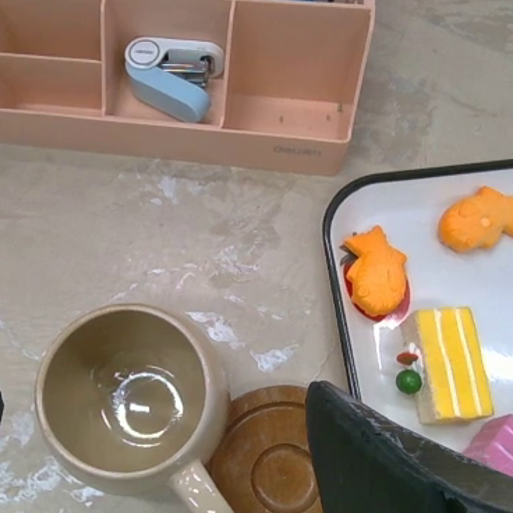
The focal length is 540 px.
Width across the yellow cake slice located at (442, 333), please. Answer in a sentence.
It's about 36 millimetres across.
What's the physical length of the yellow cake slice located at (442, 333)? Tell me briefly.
Roughly 65 millimetres at its longest.
